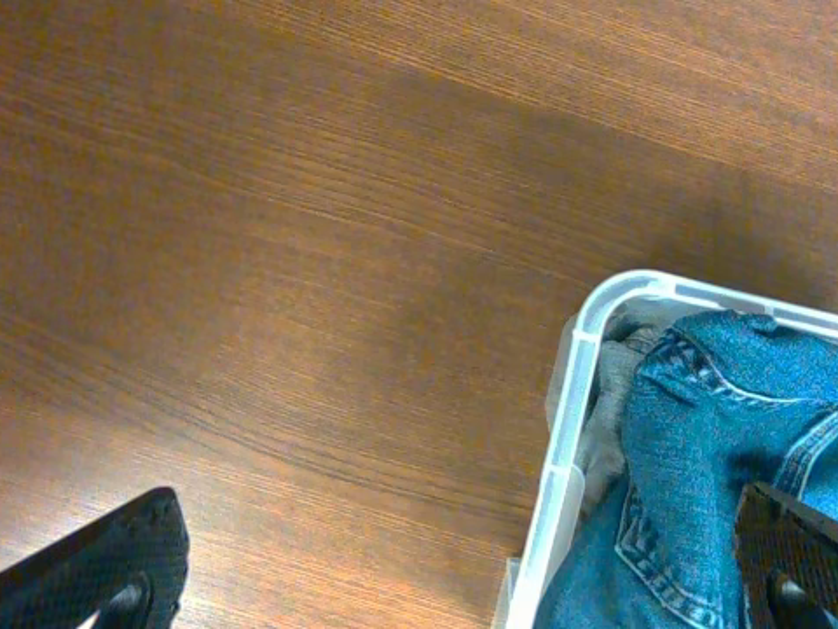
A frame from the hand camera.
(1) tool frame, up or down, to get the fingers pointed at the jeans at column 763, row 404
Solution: In the end effector's frame, the vertical direction toward the jeans at column 763, row 404 is down.
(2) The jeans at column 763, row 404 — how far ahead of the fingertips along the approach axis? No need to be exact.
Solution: The along-axis distance from the fingertips to the jeans at column 763, row 404 works out to 0.13 m.
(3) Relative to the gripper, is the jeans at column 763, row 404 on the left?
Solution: nope
